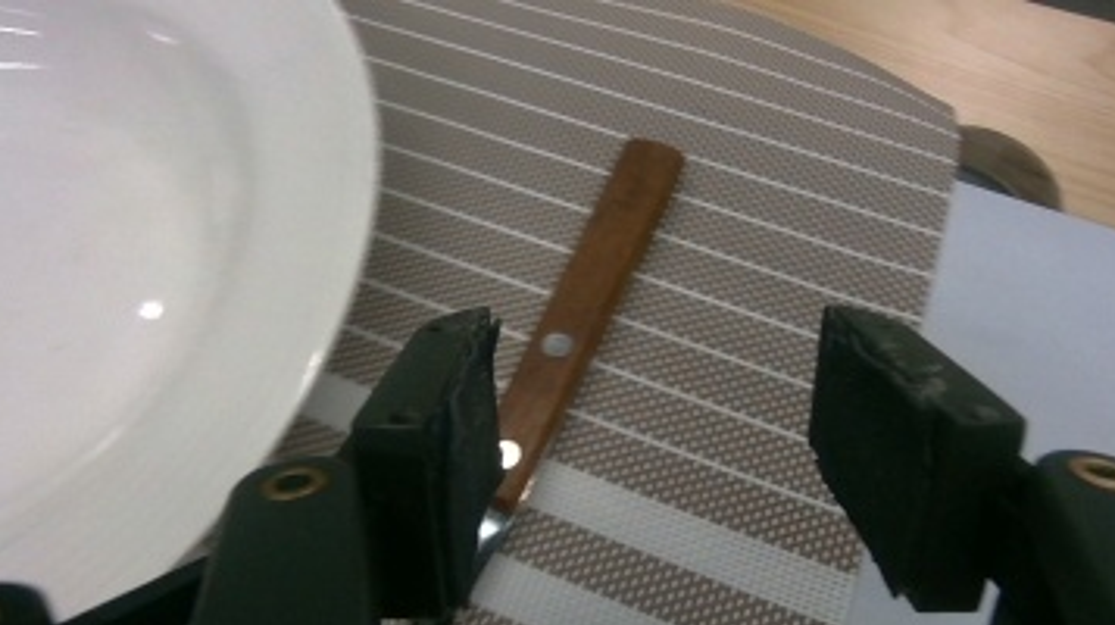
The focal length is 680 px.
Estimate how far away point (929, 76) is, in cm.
21.6
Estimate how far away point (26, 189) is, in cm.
17.2
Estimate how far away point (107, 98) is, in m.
0.174
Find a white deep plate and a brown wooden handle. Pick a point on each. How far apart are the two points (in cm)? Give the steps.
White deep plate: at (160, 123), depth ≈ 17.1 cm
Brown wooden handle: at (635, 198), depth ≈ 16.7 cm
Offset in the image plane ≈ 12.2 cm
Depth offset = 17.1 - 16.7 = 0.4 cm
Distance = √(offset in the image plane² + depth offset²) = √(12.2² + 0.4²) = 12.2 cm
